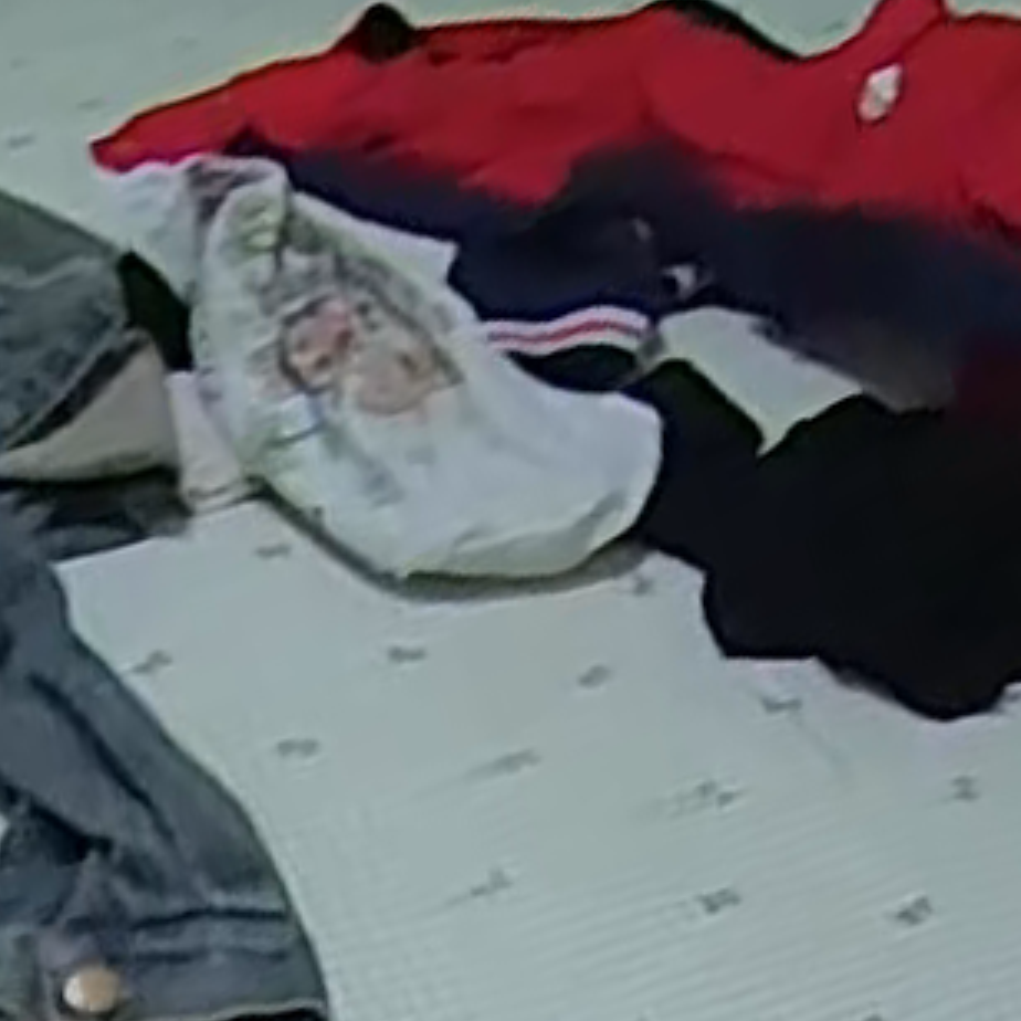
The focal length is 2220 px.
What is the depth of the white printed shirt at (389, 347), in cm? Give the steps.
Edge pixels: (119, 180), (609, 545)
True span ≈ 25.6 cm
Apparent span = √((609 − 119)² + (545 − 180)²) = 611 px
Depth = focal length × true span / apparent span = 2220 × 25.6 / 611 = 93.0 cm
